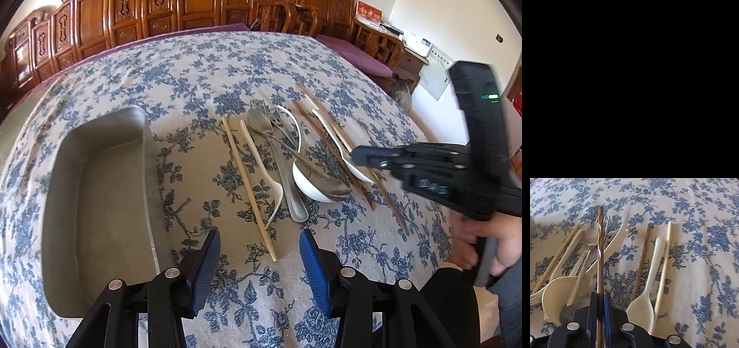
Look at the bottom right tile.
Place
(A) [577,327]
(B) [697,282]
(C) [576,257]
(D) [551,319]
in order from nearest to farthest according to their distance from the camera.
(A) [577,327]
(D) [551,319]
(B) [697,282]
(C) [576,257]

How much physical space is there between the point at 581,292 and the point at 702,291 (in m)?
0.152

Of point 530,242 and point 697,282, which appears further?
point 530,242

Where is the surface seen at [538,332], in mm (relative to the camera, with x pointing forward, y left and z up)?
(140, 112, -87)

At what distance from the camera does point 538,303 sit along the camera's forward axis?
0.529 ft

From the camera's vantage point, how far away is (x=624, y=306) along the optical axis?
16.7 centimetres

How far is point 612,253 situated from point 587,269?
0.133 ft

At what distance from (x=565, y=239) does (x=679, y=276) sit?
0.189 meters

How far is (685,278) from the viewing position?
0.189 meters

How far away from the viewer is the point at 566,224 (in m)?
0.251

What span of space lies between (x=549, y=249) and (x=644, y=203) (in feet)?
0.660

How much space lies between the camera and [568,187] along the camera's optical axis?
1.123 feet

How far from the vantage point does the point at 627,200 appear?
0.291 metres

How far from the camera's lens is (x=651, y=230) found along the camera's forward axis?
0.237 m

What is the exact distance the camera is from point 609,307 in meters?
0.100

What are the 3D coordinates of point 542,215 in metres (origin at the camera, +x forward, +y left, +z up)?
(0.276, 0.200, 0.109)

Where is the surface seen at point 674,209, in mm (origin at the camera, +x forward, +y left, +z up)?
(275, -83, 102)

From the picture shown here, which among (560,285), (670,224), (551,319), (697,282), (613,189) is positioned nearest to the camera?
(551,319)

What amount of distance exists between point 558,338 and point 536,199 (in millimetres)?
413

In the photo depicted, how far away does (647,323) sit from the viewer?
0.149 m

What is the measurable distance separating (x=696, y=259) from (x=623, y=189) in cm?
22.9

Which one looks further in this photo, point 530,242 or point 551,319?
point 530,242

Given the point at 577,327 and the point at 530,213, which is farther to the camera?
the point at 530,213
